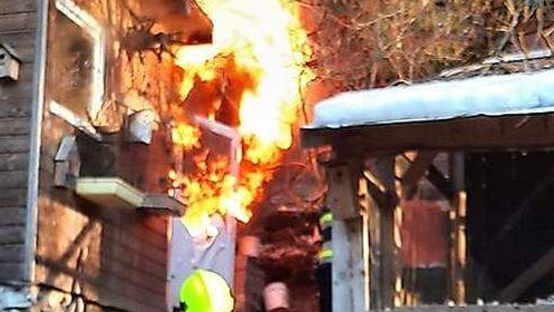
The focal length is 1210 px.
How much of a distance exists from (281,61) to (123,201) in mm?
5270

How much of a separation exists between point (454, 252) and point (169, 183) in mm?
3411

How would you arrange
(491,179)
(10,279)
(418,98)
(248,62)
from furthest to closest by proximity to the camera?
(248,62), (491,179), (10,279), (418,98)

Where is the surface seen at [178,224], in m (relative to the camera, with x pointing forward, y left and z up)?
(14.52, 1.18, -0.82)

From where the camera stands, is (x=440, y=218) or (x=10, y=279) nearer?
(x=10, y=279)

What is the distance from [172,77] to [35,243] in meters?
4.11

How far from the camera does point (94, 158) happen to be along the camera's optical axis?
11.6 meters

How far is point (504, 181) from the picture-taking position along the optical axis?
39.9 ft

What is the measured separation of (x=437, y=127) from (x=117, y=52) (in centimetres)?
535

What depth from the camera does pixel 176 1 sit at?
42.5ft

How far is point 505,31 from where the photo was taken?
41.4ft

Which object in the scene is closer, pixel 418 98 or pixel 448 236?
pixel 418 98

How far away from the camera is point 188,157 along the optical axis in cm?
1437

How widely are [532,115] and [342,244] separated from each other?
154 centimetres

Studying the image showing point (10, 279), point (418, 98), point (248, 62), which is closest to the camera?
point (418, 98)

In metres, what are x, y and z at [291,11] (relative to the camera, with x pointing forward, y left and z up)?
(16.33, -0.18, 1.92)

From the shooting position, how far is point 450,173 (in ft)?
39.4

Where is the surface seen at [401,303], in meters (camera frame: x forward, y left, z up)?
(10.29, -1.06, -1.25)

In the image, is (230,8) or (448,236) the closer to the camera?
(448,236)

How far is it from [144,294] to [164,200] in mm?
1269

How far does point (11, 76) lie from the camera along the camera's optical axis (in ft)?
34.4

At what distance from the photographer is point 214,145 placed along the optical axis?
15.3m

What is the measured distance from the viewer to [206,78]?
15166 millimetres
